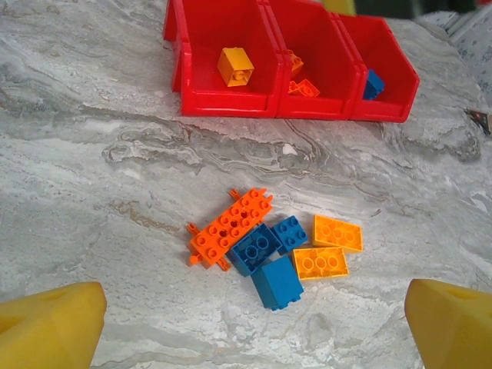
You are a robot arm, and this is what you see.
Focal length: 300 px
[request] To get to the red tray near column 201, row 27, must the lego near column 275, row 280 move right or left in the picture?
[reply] left
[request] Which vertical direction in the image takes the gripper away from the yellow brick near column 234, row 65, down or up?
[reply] down
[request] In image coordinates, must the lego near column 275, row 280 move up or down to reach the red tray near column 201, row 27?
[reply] up
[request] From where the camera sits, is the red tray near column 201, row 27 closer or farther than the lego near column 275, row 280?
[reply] farther
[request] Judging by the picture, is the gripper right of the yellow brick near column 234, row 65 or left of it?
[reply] right
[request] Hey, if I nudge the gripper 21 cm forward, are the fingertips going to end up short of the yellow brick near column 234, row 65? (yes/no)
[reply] Yes.
